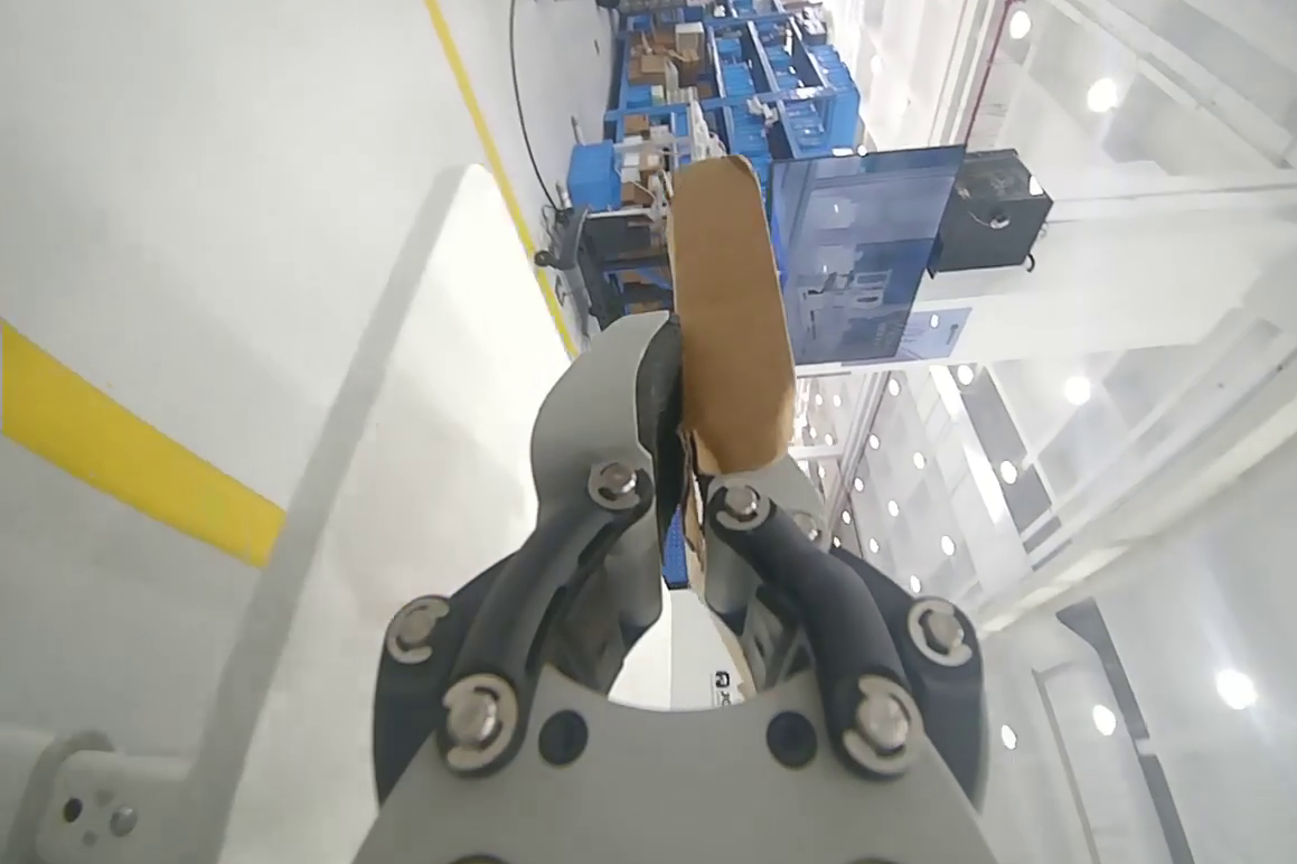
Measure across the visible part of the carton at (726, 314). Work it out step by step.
Actual size ≈ 2.5 cm
Opposite edges: (679, 318), (784, 311)
Apparent size = √((784 - 679)² + (318 - 311)²) = 105 px
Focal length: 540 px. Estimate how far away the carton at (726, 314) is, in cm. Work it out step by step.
Depth = focal length · actual size / apparent size = 540 · 2.5 / 105 = 12.9 cm
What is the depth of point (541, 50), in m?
2.605
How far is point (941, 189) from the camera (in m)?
2.296
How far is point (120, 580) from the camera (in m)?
0.580
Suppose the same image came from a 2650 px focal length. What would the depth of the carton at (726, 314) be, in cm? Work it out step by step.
Depth = focal length · actual size / apparent size = 2650 · 2.5 / 105 = 63.1 cm
